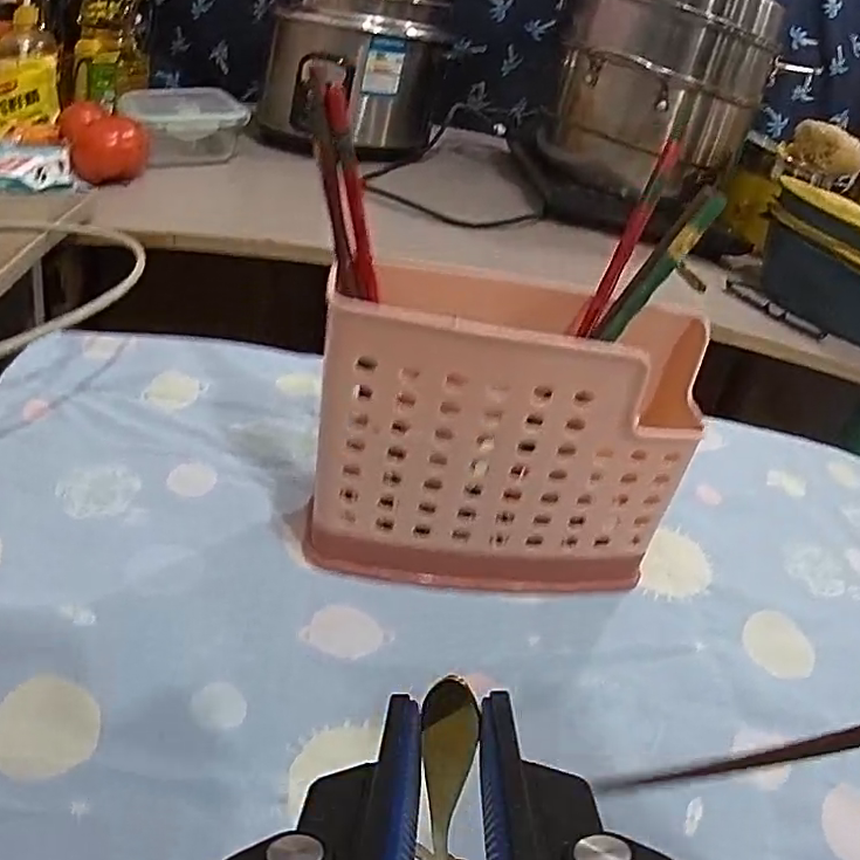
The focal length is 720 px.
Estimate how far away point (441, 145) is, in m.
1.01
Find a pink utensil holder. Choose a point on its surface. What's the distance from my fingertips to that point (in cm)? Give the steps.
Where the fingertips would meet: at (447, 714), depth ≈ 13.1 cm
Pink utensil holder: at (489, 451), depth ≈ 32.2 cm
Forward = object depth - fingertip depth = 32.2 - 13.1 = 19.1 cm
Right of the fingertips ≈ 1.9 cm
Down from the fingertips ≈ -6.9 cm
Total distance = √(forward² + right² + down²) = √(19.1² + 1.9² + (-6.9)²) = 20.4 cm
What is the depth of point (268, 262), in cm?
73.1
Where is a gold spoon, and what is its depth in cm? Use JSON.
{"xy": [449, 709], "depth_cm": 12.6}
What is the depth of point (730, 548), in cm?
44.5
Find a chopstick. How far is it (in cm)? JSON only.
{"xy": [671, 150], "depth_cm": 31.4}
